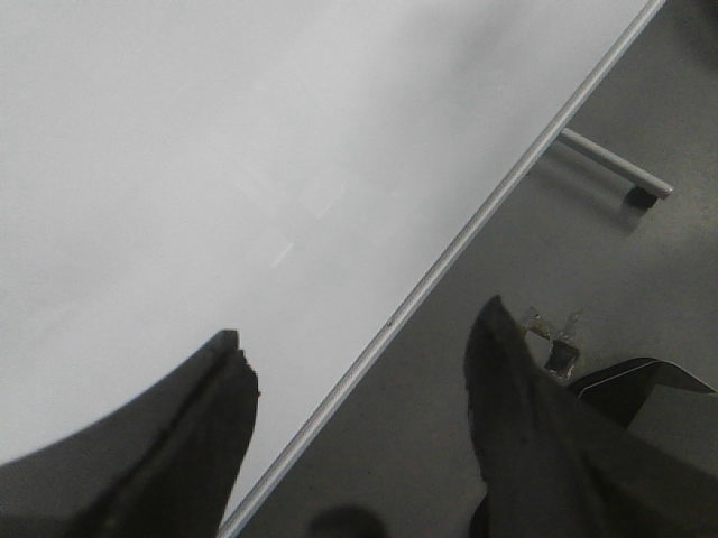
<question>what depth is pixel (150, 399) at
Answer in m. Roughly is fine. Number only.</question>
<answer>0.09</answer>
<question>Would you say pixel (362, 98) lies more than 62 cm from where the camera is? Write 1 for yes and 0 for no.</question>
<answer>0</answer>
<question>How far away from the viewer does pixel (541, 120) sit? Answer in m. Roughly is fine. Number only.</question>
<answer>0.49</answer>
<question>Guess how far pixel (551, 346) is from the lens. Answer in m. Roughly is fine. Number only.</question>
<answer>1.13</answer>
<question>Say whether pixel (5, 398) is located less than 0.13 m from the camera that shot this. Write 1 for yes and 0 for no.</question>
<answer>0</answer>
